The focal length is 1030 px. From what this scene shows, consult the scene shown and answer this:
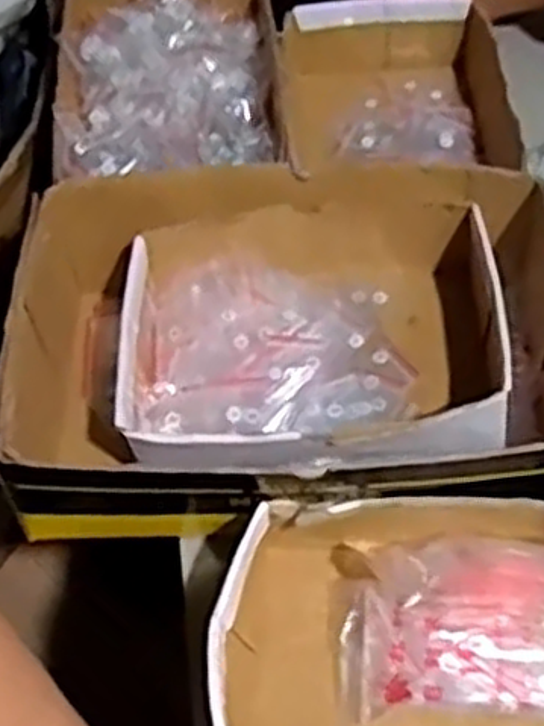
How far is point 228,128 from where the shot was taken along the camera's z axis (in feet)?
2.589

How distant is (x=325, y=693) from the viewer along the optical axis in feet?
1.960

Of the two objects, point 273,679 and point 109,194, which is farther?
point 109,194

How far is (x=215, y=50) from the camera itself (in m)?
0.832

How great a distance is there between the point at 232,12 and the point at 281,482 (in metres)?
0.471

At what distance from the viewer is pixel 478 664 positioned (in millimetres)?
556

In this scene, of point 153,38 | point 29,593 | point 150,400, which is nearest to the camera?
point 150,400

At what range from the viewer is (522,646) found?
22.04 inches

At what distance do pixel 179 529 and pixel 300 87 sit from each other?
43.9cm

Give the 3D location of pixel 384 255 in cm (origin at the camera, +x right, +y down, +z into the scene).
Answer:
(8.0, -7.7, 72.5)

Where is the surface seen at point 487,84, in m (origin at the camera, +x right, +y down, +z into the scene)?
(0.175, -0.226, 0.820)

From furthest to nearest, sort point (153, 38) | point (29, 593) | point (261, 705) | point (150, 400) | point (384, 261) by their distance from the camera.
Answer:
1. point (29, 593)
2. point (153, 38)
3. point (384, 261)
4. point (150, 400)
5. point (261, 705)

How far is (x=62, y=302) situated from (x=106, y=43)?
24.9cm

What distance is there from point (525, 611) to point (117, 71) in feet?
1.692

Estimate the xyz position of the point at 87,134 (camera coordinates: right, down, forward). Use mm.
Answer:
(-137, -170, 761)

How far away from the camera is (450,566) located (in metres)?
0.580

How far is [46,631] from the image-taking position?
1093 mm

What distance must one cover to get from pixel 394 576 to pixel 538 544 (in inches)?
3.41

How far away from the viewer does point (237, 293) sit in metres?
0.716

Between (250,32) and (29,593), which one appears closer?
(250,32)

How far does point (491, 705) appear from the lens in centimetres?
56.3

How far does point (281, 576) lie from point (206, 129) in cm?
36.0

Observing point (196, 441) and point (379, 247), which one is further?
point (379, 247)
